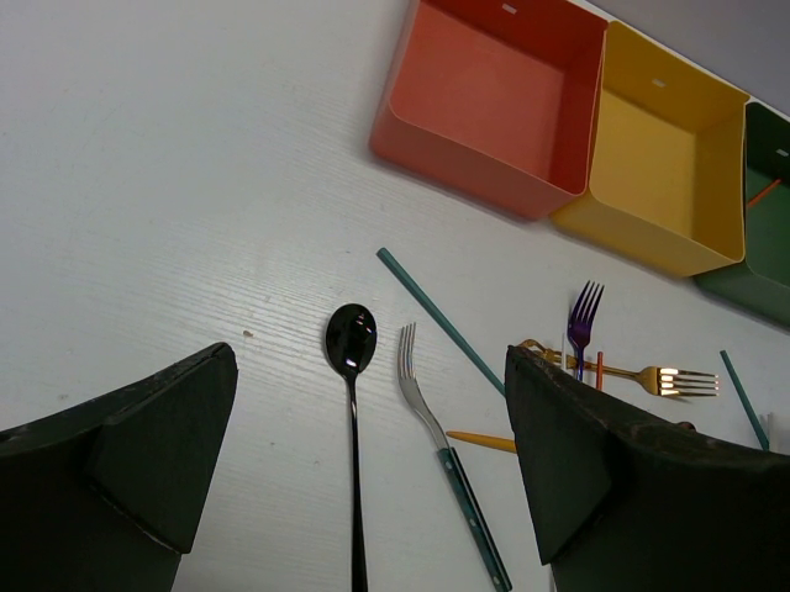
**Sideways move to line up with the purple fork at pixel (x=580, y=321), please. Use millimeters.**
For the purple fork at pixel (x=580, y=321): 183 mm to the right.

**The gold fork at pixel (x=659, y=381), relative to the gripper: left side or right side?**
Right, that's it.

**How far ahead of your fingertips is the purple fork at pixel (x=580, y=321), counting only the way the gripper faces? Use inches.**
Still 7.3 in.

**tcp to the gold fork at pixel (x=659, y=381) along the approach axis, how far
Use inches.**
5.8 in ahead.

